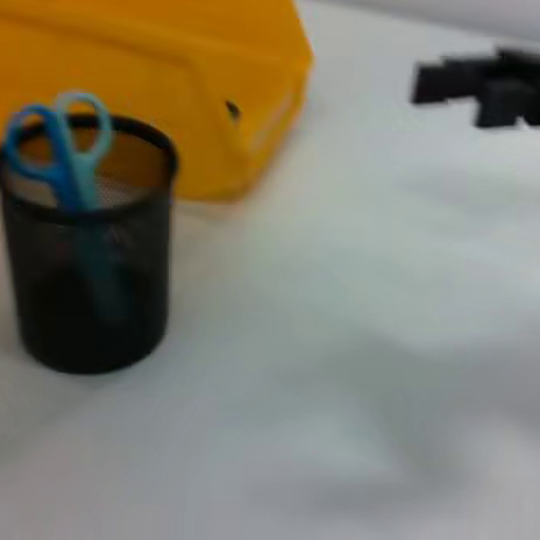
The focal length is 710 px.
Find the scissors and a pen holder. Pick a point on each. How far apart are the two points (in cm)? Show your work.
Scissors: at (69, 173), depth ≈ 32.8 cm
Pen holder: at (89, 271), depth ≈ 31.4 cm
Offset across the image ≈ 4.7 cm
Depth offset = 32.8 − 31.4 = 1.4 cm
Distance = √(offset across the image² + depth offset²) = √(4.7² + 1.4²) = 4.9 cm
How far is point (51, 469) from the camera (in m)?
0.310
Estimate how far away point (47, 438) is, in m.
0.322
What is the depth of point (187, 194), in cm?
46.1
